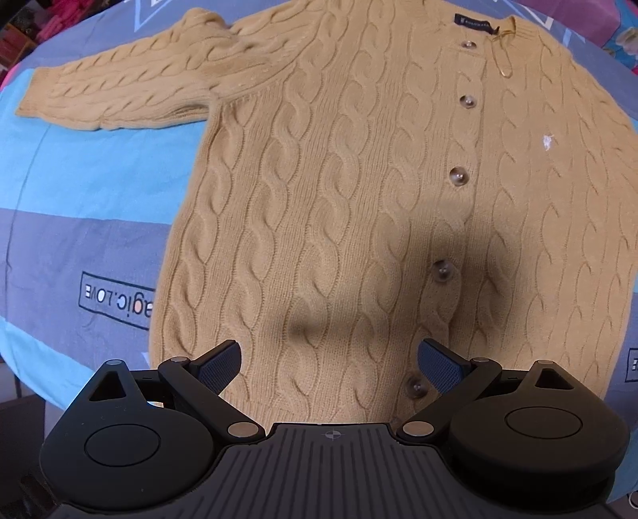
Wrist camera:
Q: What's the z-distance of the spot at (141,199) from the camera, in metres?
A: Roughly 0.257 metres from the viewpoint.
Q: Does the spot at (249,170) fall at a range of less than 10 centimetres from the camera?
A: No.
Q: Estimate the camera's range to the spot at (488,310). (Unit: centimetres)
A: About 21.1 centimetres.
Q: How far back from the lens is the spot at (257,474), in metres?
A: Roughly 0.046 metres from the viewpoint.
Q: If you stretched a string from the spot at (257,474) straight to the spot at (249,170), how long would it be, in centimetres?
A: roughly 24.5 centimetres
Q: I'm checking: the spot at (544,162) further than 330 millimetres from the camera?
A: No.
